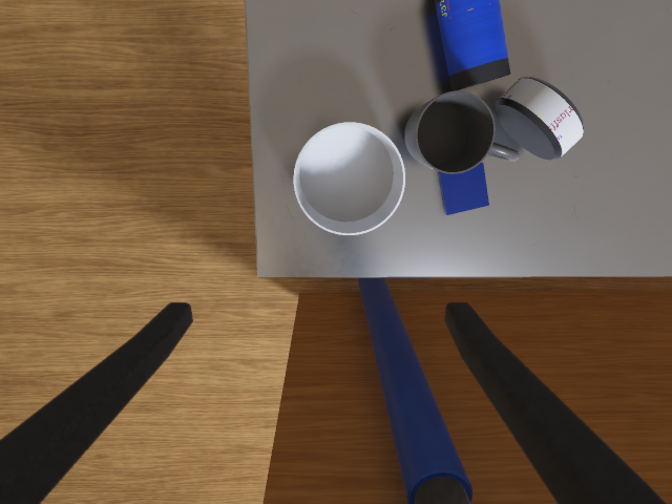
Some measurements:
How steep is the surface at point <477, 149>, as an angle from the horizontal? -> 88 degrees
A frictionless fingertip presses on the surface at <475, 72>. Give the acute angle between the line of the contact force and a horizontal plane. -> 63 degrees
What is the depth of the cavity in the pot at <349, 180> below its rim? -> 2.4 inches
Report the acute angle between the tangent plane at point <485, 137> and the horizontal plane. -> 88 degrees
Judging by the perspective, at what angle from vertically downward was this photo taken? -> 15 degrees
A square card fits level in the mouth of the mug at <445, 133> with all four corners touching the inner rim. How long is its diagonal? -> 2.8 inches
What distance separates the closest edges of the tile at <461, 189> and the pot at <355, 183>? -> 1.9 inches
